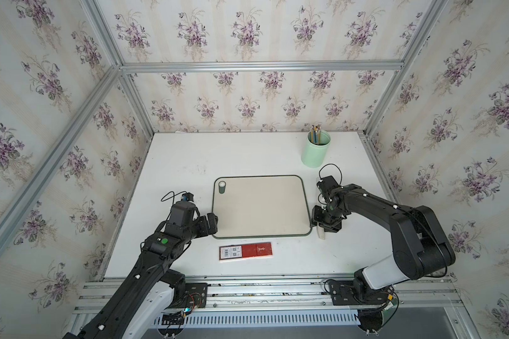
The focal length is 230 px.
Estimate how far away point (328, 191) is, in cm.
75.1
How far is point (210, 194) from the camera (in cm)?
98.6
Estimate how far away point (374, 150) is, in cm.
122.2
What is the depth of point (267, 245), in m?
0.84
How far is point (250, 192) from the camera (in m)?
0.99
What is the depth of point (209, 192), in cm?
98.8
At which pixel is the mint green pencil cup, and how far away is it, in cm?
(314, 153), 102.8 cm
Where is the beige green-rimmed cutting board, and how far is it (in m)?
(257, 206), 0.945 m
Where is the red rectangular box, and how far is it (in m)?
(253, 250), 0.826 m
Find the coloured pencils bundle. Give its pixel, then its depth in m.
(315, 131), 0.994 m
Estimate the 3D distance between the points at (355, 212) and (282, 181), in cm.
43.7
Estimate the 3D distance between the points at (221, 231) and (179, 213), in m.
0.35
